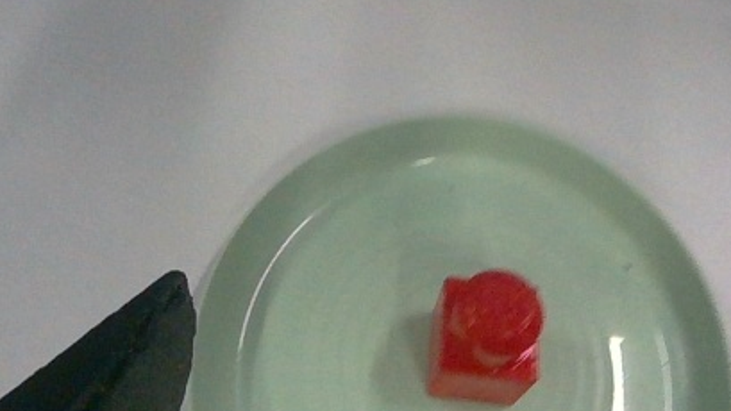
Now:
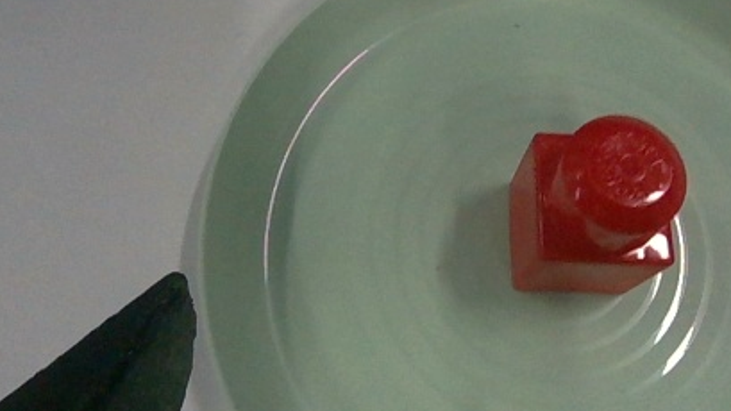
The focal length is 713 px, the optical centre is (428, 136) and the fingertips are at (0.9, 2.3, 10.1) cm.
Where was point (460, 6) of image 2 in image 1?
[407, 170]
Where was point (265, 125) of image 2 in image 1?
[248, 253]
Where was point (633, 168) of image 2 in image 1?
[506, 308]
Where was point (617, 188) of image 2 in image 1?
[495, 322]
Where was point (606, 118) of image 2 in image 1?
[493, 270]
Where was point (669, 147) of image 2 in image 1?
[533, 295]
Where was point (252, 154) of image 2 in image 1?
[236, 277]
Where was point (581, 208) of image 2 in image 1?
[470, 335]
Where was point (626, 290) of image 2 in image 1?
[511, 402]
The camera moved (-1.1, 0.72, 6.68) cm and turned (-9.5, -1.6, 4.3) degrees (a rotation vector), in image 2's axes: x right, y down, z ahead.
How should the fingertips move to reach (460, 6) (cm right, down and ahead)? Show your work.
Same point in image 1: (407, 170)
Lens distortion: small
Without the rotation = (407, 170) rotated by (9.5, 1.6, -4.3) degrees = (425, 52)
Shift in y = 52 - 6 = 46 px
Pixels from centre = 52 - 136 = -84 px
Depth = (focal length * move down - pixels from centre * move ahead) / shift = (713 * 0.72 - (-84) * 6.68) / 46 = (513.36 - (-561.12)) / 46 = 1074.48 / 46 = 23.4 cm
Right of the camera = (x - centre x) * depth / focal length = (460 - 428) * 23.4 / 713 = 1.1 cm
Down from the camera = (y - centre y) * depth / focal length = (6 - 136) * 23.4 / 713 = -4.3 cm
From the fingertips = (right, down, depth) - fingertips = (1.1, -4.3, 23.4) - (0.9, 2.3, 10.1) = (0.2, -6.6, 13.3) cm
Between the fingers? no
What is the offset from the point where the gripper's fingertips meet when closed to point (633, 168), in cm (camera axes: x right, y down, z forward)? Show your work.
Same point in image 1: (506, 308)
Lens distortion: small
Without the rotation = (506, 308) rotated by (9.5, 1.6, -4.3) degrees = (532, 180)
Shift in x = 532 - 633 = -101 px
Pixels from centre = 532 - 428 = 104 px
Depth = (focal length * move right - pixels from centre * move ahead) / shift = (713 * (-1.1) - 104 * 6.68) / (-101) = (-784.3 - 694.72) / (-101) = -1479.02 / (-101) = 14.6 cm
Right of the camera = (x - centre x) * depth / focal length = (633 - 428) * 14.6 / 713 = 4.2 cm
Down from the camera = (y - centre y) * depth / focal length = (168 - 136) * 14.6 / 713 = 0.7 cm
From the fingertips = (right, down, depth) - fingertips = (4.2, 0.7, 14.6) - (0.9, 2.3, 10.1) = (3.3, -1.6, 4.5) cm
Between the fingers? no
